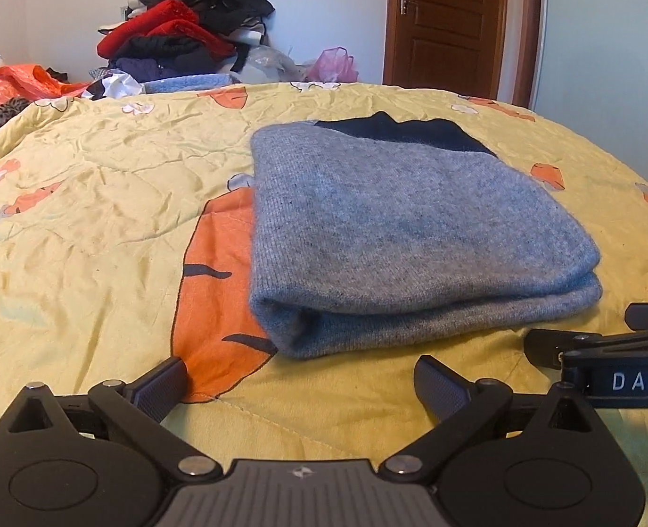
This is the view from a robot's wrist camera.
Input: What depth would a depth sensor at the camera report for the point at (291, 362)? (Unit: centimeters)
Output: about 14.6 centimeters
Input: Quick one: the point at (489, 125) nearer the lens than the point at (444, 25)? (Y/N)
Output: Y
Input: Between the point at (274, 41) and the point at (489, 125), what's the distance? (Unit: centimeters)
Output: about 192.9 centimeters
Input: Let me know the depth of the point at (202, 314). (Unit: centimeters)
Output: about 16.3 centimeters
Input: Along the viewing direction, how far away is the point at (274, 41)? (Unit: centimeters)
Output: about 191.2 centimeters
Input: Tell me how far into the scene the point at (183, 17) sits, measured from the camera. (Unit: centimeters)
Output: about 126.0 centimeters
Input: What depth would a depth sensor at the camera report for the point at (478, 204)? (Unit: centimeters)
Output: about 20.5 centimeters
